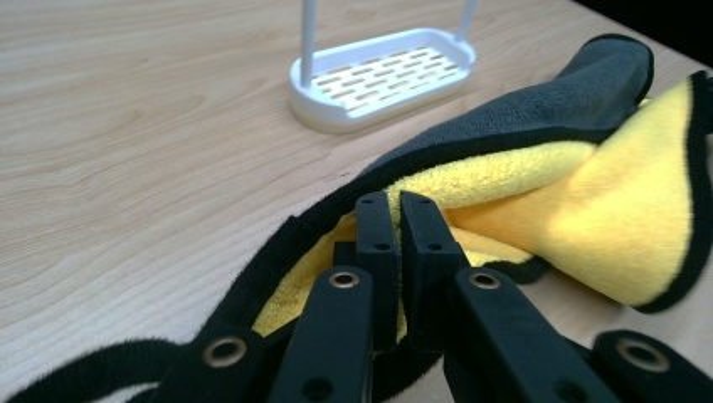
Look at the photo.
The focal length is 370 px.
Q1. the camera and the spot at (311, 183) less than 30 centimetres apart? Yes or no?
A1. yes

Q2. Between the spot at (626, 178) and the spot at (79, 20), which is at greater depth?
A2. spot at (79, 20)

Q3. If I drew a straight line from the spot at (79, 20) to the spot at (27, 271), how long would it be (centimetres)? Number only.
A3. 24.2

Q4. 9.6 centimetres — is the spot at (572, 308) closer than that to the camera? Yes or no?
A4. no

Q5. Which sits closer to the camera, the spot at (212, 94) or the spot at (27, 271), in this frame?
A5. spot at (27, 271)

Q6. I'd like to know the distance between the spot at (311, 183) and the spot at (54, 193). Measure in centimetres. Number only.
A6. 14.0

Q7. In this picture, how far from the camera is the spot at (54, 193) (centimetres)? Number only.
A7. 19.6

